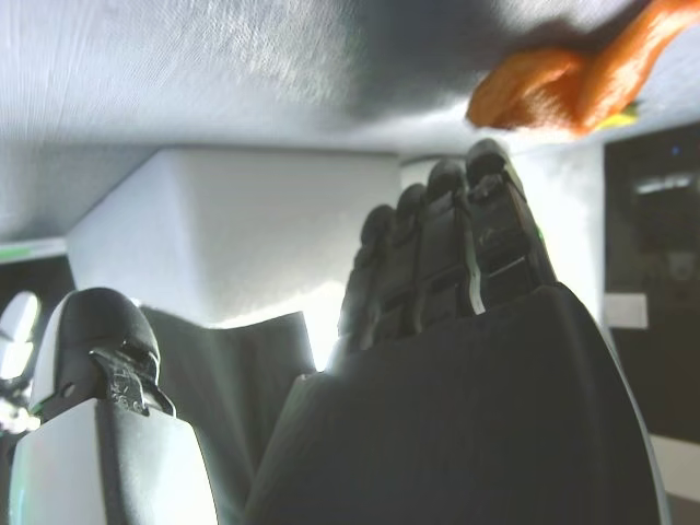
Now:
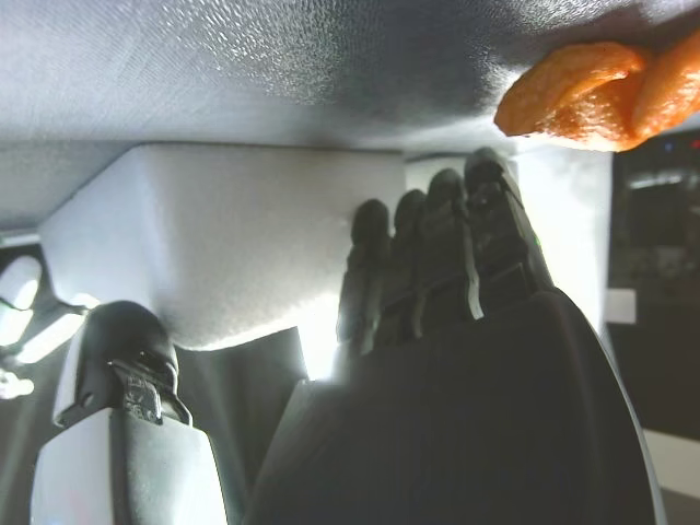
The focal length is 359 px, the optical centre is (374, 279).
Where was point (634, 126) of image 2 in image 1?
[580, 115]
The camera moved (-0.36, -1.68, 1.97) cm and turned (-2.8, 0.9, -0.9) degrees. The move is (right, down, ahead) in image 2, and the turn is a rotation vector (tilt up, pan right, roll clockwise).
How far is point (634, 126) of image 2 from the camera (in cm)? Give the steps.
In image 1: (580, 115)
Lens distortion: small
Corrected for the turn = (580, 115) rotated by (2.8, -0.9, 0.9) degrees = (580, 98)
Parallax in x = 580 - 634 = -54 px
Pixels from centre = 580 - 374 = 206 px
Depth = (focal length * move right - pixels from centre * move ahead) / parallax = (359 * (-0.36) - 206 * 1.97) / (-54) = (-129.24 - 405.82) / (-54) = -535.06 / (-54) = 9.9 cm
